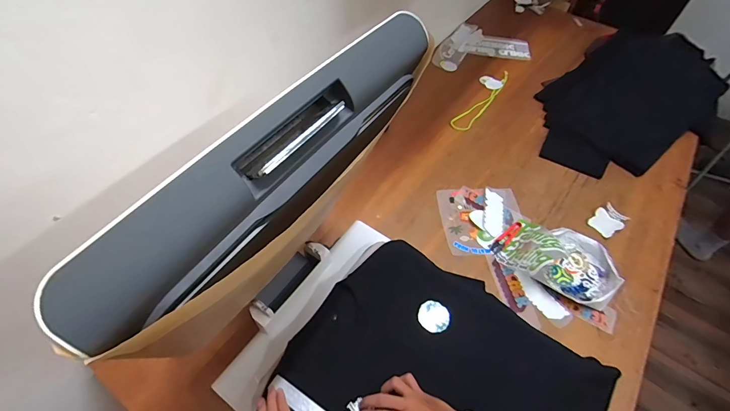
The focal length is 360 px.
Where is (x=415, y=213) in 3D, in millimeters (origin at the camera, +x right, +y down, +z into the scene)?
(126, 21, 899)

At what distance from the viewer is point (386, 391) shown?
54.2cm

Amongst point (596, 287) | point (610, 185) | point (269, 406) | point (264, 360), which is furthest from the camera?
point (610, 185)

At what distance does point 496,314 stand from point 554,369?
0.129m

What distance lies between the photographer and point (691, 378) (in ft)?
4.917

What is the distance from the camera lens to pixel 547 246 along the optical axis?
0.774 m

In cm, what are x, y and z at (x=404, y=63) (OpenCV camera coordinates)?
(4.3, -15.7, 39.5)

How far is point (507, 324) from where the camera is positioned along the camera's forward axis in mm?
664

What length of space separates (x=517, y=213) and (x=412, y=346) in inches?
18.37

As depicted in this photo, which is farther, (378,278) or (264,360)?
(378,278)

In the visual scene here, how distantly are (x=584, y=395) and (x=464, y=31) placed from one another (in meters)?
1.241

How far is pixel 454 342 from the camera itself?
0.635 m

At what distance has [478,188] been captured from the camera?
96.8 centimetres

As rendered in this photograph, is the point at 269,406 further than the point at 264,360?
No

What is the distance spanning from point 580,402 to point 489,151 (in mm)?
667

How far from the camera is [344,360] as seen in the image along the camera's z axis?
2.257 ft

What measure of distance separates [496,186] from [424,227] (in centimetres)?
26.4

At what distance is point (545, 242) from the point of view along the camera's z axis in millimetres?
793

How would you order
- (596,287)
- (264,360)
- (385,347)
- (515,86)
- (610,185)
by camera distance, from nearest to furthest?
(264,360), (385,347), (596,287), (610,185), (515,86)

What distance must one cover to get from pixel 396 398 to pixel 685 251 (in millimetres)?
2059

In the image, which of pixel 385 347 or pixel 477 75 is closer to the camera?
pixel 385 347

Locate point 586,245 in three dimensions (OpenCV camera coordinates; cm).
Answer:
(52.7, 9.5, 84.7)

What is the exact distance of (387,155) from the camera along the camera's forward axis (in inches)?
41.30
